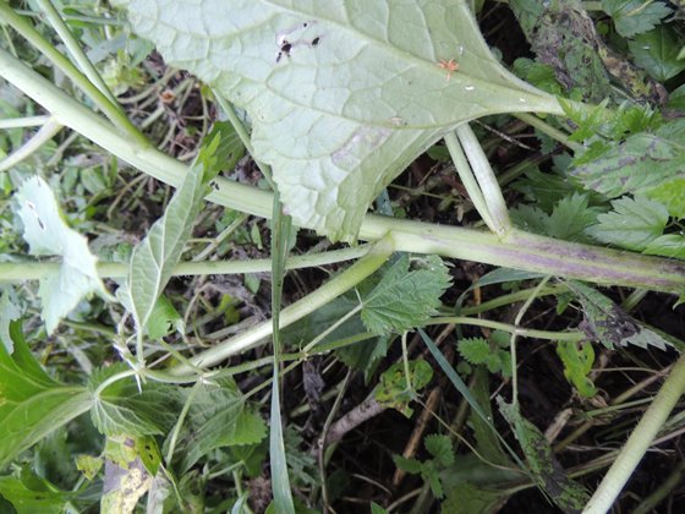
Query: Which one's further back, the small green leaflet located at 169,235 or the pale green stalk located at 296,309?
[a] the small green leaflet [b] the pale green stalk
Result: b
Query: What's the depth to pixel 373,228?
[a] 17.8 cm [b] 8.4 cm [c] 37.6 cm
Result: c
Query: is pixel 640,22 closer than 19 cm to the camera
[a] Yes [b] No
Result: b
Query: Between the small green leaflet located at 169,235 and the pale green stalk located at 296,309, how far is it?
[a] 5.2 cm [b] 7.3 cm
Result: b
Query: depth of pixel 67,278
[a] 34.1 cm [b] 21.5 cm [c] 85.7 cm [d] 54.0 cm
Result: a
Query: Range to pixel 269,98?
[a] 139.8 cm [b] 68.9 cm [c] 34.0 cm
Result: c
